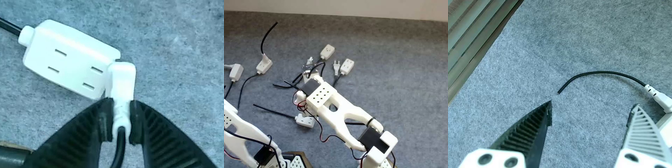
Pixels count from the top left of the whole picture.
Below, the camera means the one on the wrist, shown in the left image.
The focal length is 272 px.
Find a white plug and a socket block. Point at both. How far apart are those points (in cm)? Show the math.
White plug: at (121, 80), depth ≈ 13.7 cm
Socket block: at (65, 64), depth ≈ 15.2 cm
Gap across the image ≈ 3.3 cm
Depth gap = 15.2 - 13.7 = 1.5 cm
Straight-line distance = √(gap across the image² + depth gap²) = √(3.3² + 1.5²) = 3.6 cm
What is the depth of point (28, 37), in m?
0.147
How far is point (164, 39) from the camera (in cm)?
16.7
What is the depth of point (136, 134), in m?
0.116
